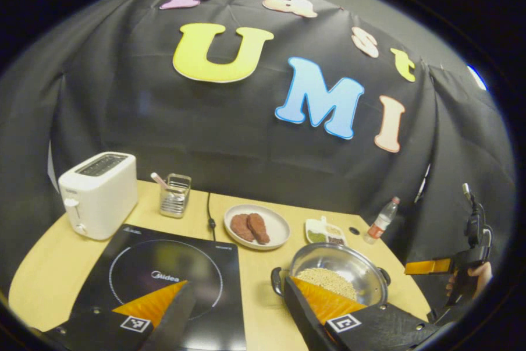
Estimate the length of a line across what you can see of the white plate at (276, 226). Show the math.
Physical size: about 20.8 cm
Edge pixels: (224, 219), (289, 235)
Size in the image = sqrt((289 - 224)^2 + (235 - 219)^2) = 67 px
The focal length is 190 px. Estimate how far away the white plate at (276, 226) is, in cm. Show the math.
Distance = focal length * physical size / size in the image = 190 * 20.8 / 67 = 59.0 cm
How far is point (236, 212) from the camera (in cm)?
60.9
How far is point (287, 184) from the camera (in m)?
0.762
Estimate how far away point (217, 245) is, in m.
0.401
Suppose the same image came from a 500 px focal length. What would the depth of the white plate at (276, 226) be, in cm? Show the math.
Distance = focal length * physical size / size in the image = 500 * 20.8 / 67 = 155.2 cm
